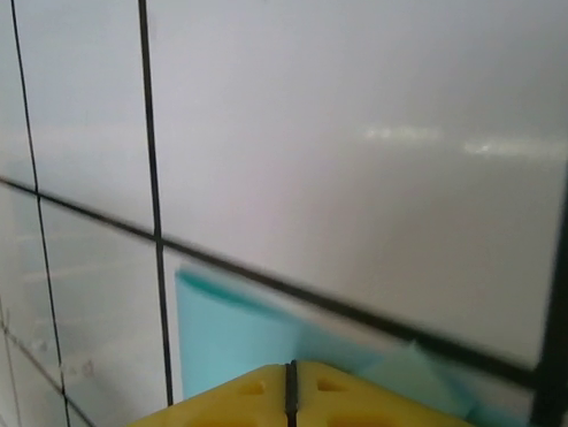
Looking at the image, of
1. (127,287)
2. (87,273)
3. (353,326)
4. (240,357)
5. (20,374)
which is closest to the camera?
(353,326)

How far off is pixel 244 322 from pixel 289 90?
5.3 cm

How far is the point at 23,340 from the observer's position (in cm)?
25.7

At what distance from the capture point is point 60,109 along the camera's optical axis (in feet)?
0.534

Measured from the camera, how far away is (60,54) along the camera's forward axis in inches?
6.08

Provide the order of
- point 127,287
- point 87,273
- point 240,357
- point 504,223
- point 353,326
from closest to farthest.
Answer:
point 504,223 → point 353,326 → point 240,357 → point 127,287 → point 87,273

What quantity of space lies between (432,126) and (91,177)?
0.123 meters

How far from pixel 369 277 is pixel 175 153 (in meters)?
0.061

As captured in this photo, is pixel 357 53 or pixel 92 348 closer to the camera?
pixel 357 53

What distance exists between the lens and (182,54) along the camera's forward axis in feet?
0.348

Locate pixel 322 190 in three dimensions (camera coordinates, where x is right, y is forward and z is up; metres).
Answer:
(0.007, 0.083, 0.004)

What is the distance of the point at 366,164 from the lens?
0.076 metres

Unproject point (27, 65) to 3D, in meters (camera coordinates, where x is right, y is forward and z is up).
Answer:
(-0.102, 0.179, 0.059)

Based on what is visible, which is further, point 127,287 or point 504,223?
point 127,287

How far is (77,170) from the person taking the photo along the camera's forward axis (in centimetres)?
16.0

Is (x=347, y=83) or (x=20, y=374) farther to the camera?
(x=20, y=374)

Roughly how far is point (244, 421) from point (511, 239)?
4.7 cm

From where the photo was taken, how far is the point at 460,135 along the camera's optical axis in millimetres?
64

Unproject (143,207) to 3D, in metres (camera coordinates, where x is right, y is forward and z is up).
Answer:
(-0.041, 0.131, 0.002)

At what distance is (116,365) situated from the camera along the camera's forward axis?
0.544 ft

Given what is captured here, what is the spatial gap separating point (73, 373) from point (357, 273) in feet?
0.575

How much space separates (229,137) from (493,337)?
0.064 m

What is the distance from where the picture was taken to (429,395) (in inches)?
2.92
